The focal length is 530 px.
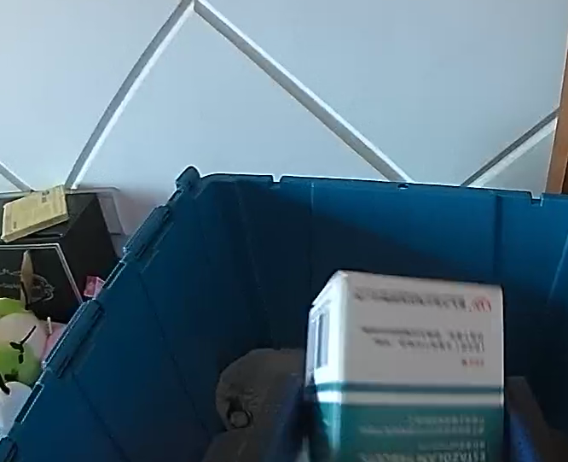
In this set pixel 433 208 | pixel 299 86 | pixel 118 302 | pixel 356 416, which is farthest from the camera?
pixel 299 86

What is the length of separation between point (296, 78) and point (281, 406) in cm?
56.6

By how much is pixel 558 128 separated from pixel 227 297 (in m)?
0.40

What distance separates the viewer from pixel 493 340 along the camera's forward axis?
0.10 metres

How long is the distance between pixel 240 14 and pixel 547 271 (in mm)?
445

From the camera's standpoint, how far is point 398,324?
0.10 meters

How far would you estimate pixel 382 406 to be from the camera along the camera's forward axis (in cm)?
9.4

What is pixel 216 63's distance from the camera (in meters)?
0.63

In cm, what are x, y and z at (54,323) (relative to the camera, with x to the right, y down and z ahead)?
(-34.3, 12.8, 71.3)

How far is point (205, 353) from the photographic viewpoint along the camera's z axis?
47.9 centimetres

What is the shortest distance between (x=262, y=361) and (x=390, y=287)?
429mm

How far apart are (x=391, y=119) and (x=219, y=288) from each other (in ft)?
0.98

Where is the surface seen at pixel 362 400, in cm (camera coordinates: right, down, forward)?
(1.4, 3.2, 9.4)

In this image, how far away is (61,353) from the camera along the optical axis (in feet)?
1.02

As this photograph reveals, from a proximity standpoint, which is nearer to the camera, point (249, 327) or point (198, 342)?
point (198, 342)

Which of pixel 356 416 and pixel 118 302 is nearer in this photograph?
pixel 356 416

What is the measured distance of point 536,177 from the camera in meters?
0.63

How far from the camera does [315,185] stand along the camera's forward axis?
1.530 feet

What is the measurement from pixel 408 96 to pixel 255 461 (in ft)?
1.91

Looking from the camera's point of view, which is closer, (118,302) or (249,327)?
(118,302)

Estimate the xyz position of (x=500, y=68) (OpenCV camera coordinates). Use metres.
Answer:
(0.248, -0.196, 0.563)

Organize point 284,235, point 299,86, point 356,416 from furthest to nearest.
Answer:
point 299,86, point 284,235, point 356,416

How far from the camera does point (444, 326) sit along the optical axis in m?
0.10
